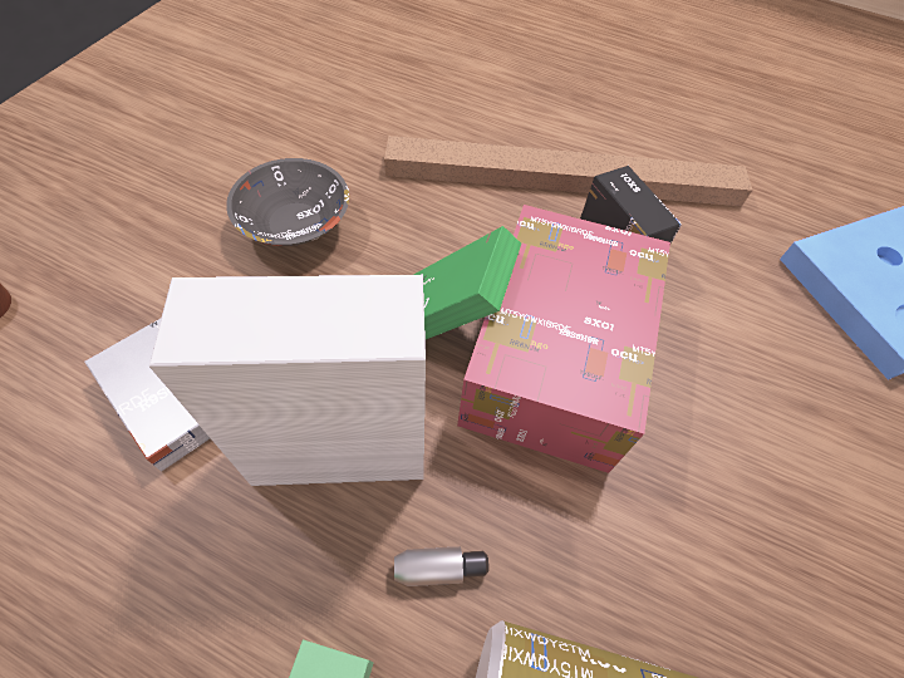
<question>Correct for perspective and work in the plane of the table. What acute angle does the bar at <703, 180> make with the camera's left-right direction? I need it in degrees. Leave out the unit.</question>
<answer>4</answer>
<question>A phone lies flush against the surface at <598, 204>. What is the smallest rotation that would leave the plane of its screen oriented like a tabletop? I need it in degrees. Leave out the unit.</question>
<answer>90</answer>
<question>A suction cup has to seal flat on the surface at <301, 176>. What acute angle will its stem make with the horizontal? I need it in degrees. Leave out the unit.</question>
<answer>42</answer>
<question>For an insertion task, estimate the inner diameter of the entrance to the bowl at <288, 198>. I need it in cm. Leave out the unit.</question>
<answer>8.0</answer>
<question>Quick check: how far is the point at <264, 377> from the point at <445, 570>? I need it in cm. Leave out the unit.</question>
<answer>14.5</answer>
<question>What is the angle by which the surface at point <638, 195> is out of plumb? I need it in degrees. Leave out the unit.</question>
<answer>90</answer>
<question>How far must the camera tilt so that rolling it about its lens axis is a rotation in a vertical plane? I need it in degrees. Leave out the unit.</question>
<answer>58</answer>
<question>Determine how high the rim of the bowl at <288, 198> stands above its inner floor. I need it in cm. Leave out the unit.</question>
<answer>2.3</answer>
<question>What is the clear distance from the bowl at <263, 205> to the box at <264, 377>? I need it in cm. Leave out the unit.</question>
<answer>11.9</answer>
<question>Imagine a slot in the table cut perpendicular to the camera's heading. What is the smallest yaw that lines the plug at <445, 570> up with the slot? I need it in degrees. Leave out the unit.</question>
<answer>4</answer>
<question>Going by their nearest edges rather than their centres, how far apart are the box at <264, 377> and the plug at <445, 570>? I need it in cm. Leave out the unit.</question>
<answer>4.0</answer>
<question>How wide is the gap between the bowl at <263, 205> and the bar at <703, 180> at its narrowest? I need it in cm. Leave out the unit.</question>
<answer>4.4</answer>
